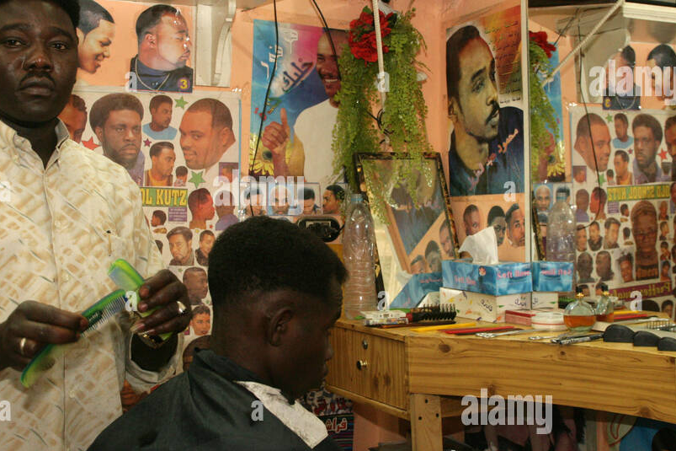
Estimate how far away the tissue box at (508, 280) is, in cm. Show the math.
Opposite edges: (477, 281), (532, 276)
Real size ≈ 16.0 cm
Apparent size = √((532 - 477)² + (281 - 276)²) = 55 px
Focal length ≈ 740 px
Depth = focal length · real size / apparent size = 740 · 16.0 / 55 = 215.3 cm
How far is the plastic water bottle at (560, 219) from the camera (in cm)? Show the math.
Opposite edges: (561, 185), (560, 261)
Real size ≈ 23.2 cm
Apparent size = √((561 - 560)² + (261 - 185)²) = 76 px
Depth = focal length · real size / apparent size = 740 · 23.2 / 76 = 225.9 cm
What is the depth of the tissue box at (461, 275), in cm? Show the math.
Opposite edges: (441, 275), (478, 275)
Real size ≈ 11.6 cm
Apparent size = 478 - 441 = 37 px
Depth = focal length · real size / apparent size = 740 · 11.6 / 37 = 232.0 cm
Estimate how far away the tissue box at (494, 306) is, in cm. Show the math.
Opposite edges: (448, 300), (531, 302)
Real size ≈ 24.2 cm
Apparent size = √((531 - 448)² + (302 - 300)²) = 83 px
Depth = focal length · real size / apparent size = 740 · 24.2 / 83 = 215.8 cm
